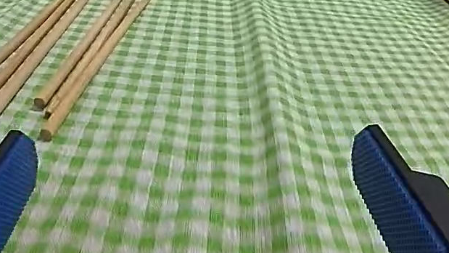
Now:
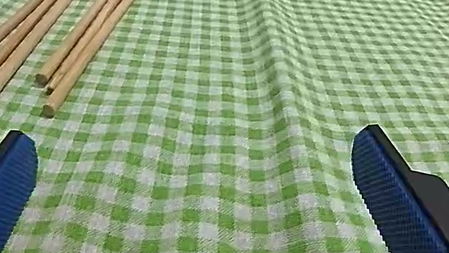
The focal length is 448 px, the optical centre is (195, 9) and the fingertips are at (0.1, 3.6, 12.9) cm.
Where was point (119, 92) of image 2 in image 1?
[115, 117]
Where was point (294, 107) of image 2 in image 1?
[285, 133]
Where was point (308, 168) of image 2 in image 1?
[296, 194]
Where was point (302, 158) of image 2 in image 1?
[290, 185]
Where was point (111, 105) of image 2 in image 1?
[107, 129]
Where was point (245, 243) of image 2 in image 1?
out of view
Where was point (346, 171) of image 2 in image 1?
[335, 193]
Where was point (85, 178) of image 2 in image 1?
[80, 202]
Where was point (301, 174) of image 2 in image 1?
[289, 200]
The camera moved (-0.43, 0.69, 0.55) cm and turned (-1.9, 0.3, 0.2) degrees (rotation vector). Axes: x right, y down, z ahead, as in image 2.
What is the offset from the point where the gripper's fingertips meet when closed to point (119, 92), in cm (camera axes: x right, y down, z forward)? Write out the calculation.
Same point in image 1: (115, 117)
Lens distortion: too large to triangulate
Depth ≈ 22.6 cm
Right of the camera = (x − centre x) × depth ÷ focal length = (119 − 195) × 22.6 ÷ 448 = -3.8 cm
Down from the camera = (y − centre y) × depth ÷ focal length = (92 − 9) × 22.6 ÷ 448 = 4.2 cm
Offset = (right, down, depth) − fingertips = (-3.8, 4.2, 22.6) − (0.1, 3.6, 12.9) = (-3.9, 0.6, 9.7) cm
Between the fingers? no
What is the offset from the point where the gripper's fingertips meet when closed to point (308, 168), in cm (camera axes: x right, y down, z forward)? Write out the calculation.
Same point in image 1: (296, 194)
Lens distortion: large, but it mostly cancels out here
Without the rotation = (296, 194) rotated by (1.9, -0.3, -0.2) degrees = (293, 176)
Disparity in x = 293 − 308 = -15 px
Pixels from centre = 293 − 195 = 98 px
Depth = (focal length × move right − pixels from centre × move ahead) ÷ disparity = (448 × (-0.43) − 98 × 0.55) ÷ (-15) = (-192.64 − 53.9) ÷ (-15) = -246.54 ÷ (-15) = 16.4 cm
Right of the camera ≈ 4.5 cm
Down from the camera ≈ 6.2 cm
Offset = (right, down, depth) − fingertips = (4.5, 6.2, 16.4) − (0.1, 3.6, 12.9) = (4.4, 2.6, 3.5) cm
Between the fingers? no
